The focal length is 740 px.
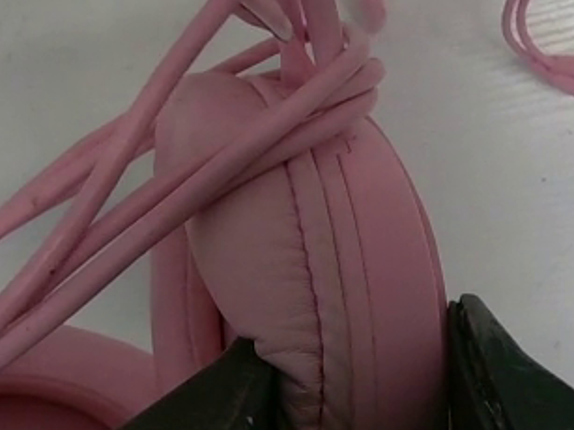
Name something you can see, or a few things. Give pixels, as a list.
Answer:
- cord [109,238]

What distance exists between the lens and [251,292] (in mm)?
114

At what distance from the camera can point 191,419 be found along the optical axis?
87 mm

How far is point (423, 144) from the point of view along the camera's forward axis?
297mm

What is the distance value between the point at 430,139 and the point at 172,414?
22.6 cm

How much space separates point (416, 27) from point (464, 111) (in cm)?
3.9

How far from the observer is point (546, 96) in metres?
0.28

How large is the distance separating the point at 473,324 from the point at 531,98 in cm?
18.9

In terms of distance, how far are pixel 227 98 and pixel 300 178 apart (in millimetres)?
21

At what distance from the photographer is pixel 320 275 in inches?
4.29

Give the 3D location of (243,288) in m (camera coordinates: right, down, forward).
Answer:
(-0.006, 0.011, 0.115)

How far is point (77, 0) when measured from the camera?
1.028 ft

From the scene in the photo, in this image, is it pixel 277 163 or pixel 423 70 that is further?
pixel 423 70

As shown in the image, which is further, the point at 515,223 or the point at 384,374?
the point at 515,223

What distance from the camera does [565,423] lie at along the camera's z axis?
79 mm

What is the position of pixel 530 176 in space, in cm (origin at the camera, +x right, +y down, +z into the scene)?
(9.9, -1.5, 29.2)

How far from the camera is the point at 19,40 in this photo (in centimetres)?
32.4

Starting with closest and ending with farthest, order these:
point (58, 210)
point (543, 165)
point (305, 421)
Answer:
1. point (305, 421)
2. point (543, 165)
3. point (58, 210)
